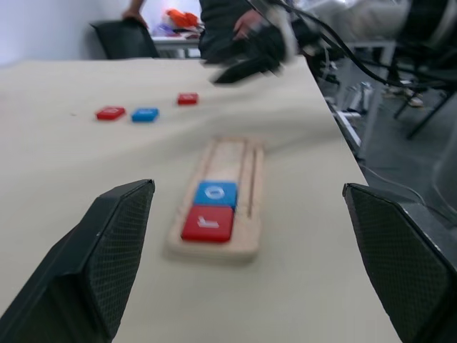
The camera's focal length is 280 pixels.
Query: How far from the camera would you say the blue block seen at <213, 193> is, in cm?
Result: Approximately 21.0 cm.
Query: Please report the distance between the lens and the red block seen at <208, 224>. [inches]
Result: It's roughly 7.2 in from the lens.
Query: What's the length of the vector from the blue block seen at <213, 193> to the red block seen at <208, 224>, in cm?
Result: Looks like 3.3 cm.
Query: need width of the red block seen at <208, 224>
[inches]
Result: Probably around 1.2 in.
